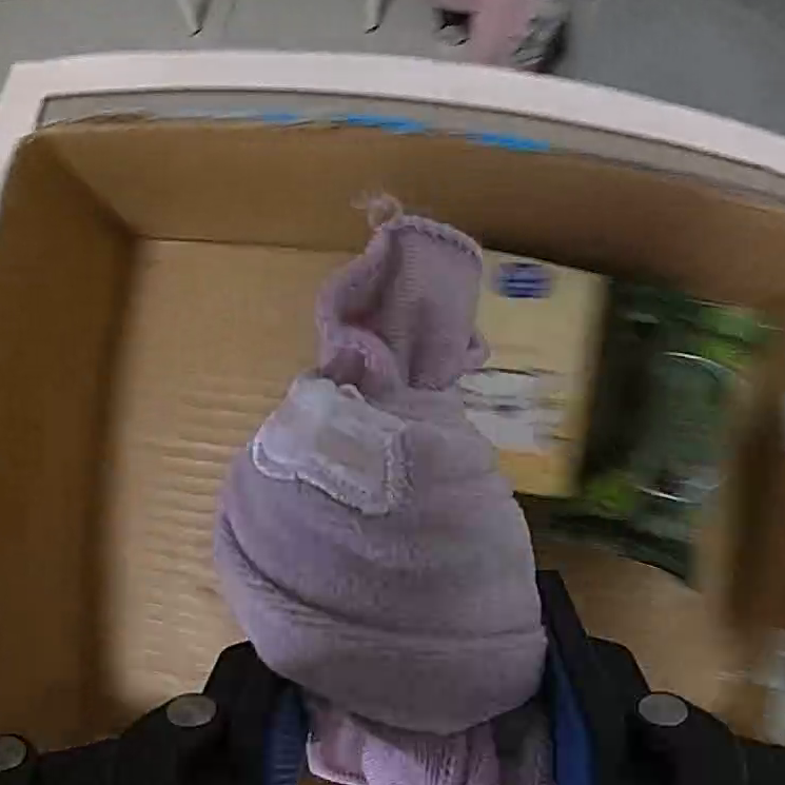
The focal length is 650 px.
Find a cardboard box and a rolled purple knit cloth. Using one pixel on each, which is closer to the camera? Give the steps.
Cardboard box: pixel (67, 375), depth ≈ 23.5 cm
Rolled purple knit cloth: pixel (384, 532), depth ≈ 8.2 cm
Depths: 8.2 < 23.5
Closer to the camera: rolled purple knit cloth
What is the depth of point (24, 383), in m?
0.202
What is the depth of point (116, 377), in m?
0.272
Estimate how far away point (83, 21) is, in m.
0.989
